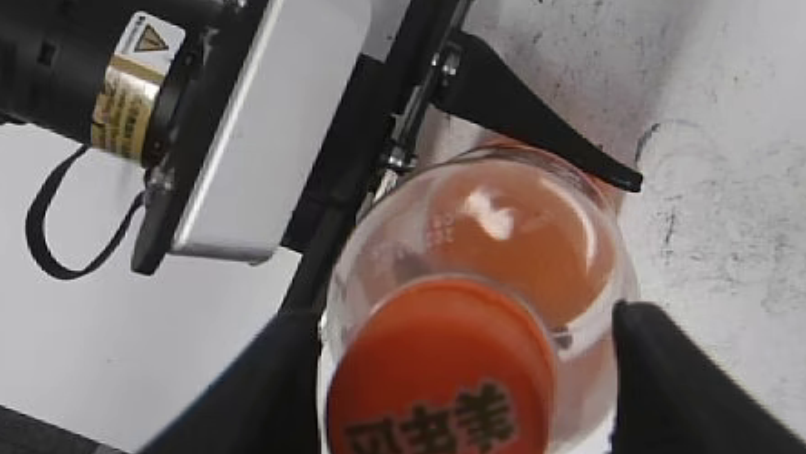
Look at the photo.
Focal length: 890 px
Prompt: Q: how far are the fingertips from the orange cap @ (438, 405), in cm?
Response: around 1.1 cm

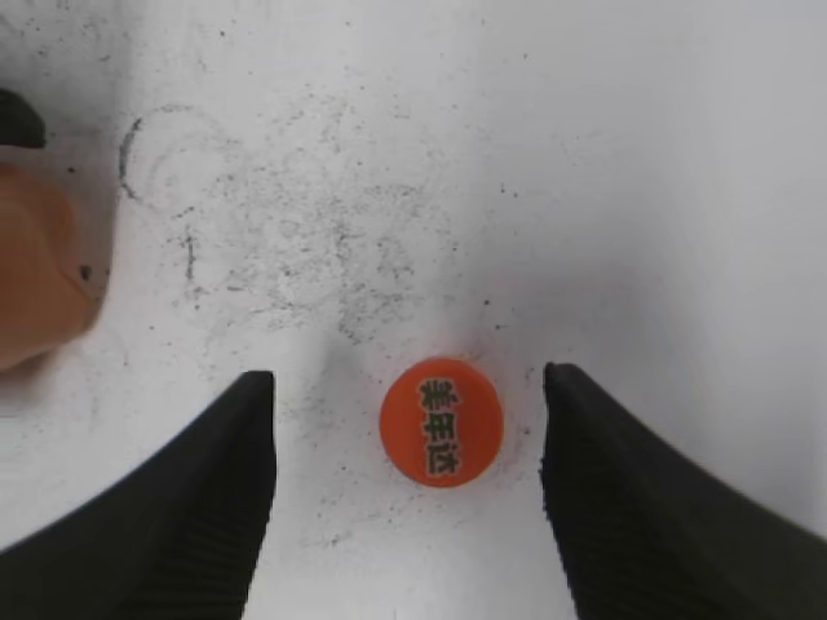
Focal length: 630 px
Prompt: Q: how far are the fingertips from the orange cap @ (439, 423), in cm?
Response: around 2.4 cm

